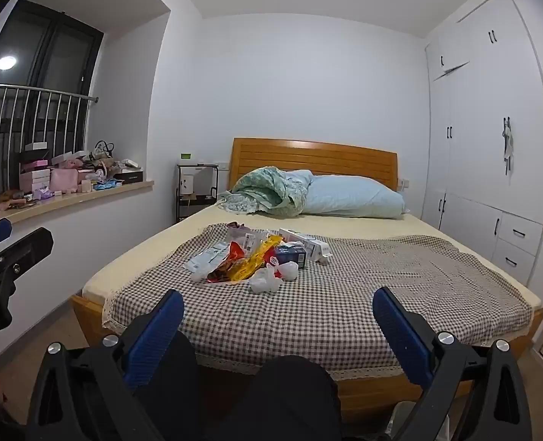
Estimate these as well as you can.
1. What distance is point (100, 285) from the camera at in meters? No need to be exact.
0.5
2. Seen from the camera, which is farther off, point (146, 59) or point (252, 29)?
point (252, 29)
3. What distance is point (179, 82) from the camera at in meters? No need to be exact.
2.0
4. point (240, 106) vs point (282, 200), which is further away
point (240, 106)
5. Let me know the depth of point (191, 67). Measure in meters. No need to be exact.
2.1
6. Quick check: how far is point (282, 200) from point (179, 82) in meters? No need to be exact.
1.7
